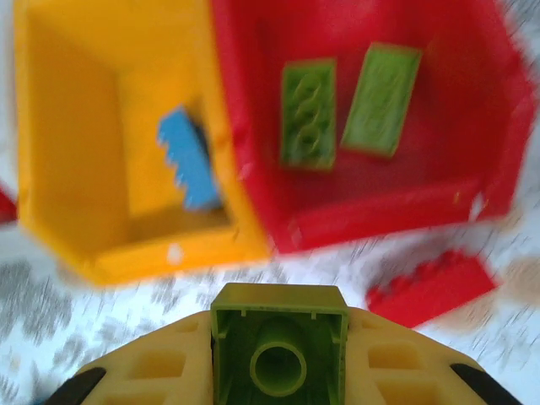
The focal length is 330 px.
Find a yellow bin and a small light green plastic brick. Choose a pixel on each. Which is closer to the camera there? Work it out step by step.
Yellow bin: pixel (105, 67), depth ≈ 24.5 cm
Small light green plastic brick: pixel (374, 128), depth ≈ 20.0 cm
Compare the depths: 20.0 < 24.5
Closer: small light green plastic brick
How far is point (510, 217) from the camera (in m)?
0.19
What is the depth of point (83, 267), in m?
0.19
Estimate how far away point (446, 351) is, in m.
0.07
